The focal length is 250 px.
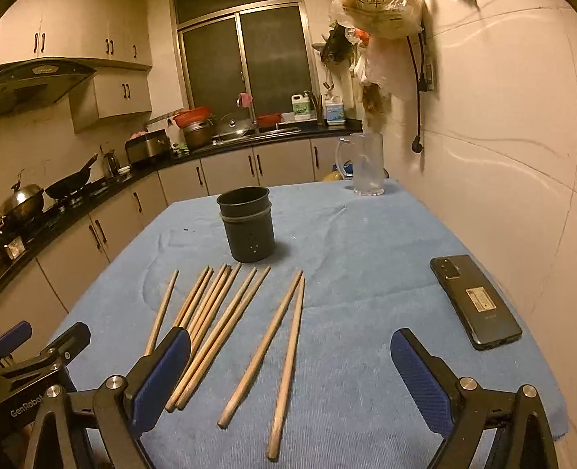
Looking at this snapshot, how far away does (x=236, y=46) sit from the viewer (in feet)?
5.580

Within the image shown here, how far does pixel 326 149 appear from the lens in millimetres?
1536

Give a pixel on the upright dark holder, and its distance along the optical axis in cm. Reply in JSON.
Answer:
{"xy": [248, 228], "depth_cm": 36.7}

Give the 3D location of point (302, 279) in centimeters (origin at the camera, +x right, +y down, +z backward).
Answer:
(1.9, 6.1, -33.5)

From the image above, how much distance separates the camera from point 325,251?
1.299 feet

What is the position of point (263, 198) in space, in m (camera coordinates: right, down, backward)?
(-0.036, -0.052, -0.359)

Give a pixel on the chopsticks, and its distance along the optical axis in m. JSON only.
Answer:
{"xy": [219, 324], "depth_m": 0.270}

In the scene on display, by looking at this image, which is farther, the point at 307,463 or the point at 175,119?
the point at 175,119

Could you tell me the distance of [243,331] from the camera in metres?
0.266

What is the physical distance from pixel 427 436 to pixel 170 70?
8.351 ft

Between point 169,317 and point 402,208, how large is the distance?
49.1 cm

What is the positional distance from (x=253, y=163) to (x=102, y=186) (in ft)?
3.684

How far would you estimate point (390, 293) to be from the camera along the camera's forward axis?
0.287 meters

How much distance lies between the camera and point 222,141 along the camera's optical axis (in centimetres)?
196.6

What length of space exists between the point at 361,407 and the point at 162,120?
95.55 inches

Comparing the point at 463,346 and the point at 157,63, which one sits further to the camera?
the point at 157,63

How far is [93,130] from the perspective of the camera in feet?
4.586

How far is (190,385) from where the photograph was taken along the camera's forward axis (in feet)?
0.646

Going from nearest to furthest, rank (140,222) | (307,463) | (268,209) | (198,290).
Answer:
(307,463) → (198,290) → (268,209) → (140,222)
